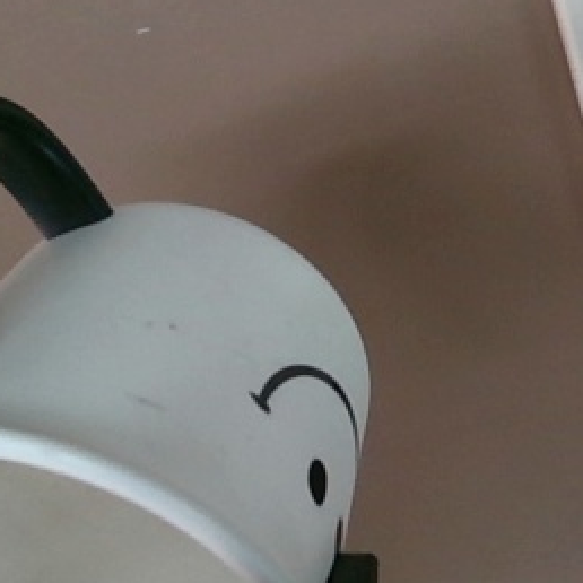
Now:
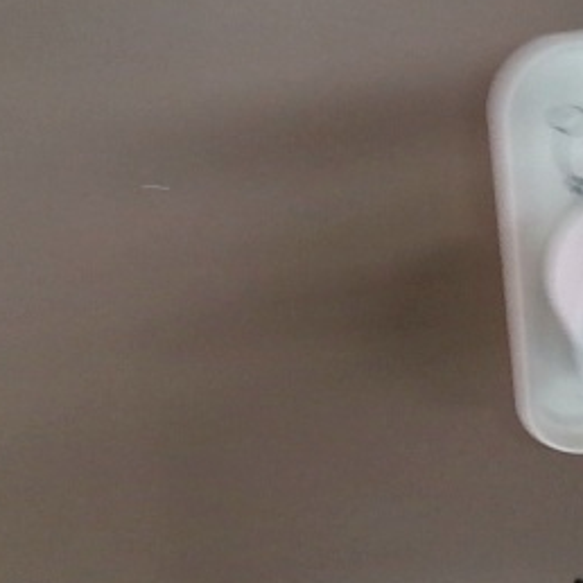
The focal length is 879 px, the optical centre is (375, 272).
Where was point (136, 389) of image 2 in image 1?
hidden
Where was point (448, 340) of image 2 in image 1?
[514, 152]
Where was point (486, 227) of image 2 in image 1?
[534, 4]
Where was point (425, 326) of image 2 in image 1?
[485, 141]
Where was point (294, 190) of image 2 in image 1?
[301, 4]
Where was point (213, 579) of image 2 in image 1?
hidden
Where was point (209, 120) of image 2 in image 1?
out of view
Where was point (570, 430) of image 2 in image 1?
out of view
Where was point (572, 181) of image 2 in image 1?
out of view
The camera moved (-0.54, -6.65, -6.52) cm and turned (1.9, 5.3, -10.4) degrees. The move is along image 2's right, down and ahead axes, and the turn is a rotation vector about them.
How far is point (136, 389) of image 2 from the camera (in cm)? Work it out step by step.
Same point in image 1: hidden, so can't triangulate
Estimated depth: about 46.0 cm
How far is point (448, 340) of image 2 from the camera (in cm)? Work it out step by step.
Same point in image 1: (514, 152)
Lens distortion: small
Corrected for the turn = (514, 152) rotated by (-1.9, -5.3, 10.4) degrees = (448, 202)
Parallax in y = 202 - 340 = -138 px
Pixels from centre = 202 - 272 = -70 px
Depth = (focal length * move down - pixels from centre * move ahead) / parallax = (879 * (-6.65) - (-70) * (-6.52)) / (-138) = (-5845.35 - 456.4) / (-138) = -6301.75 / (-138) = 45.7 cm
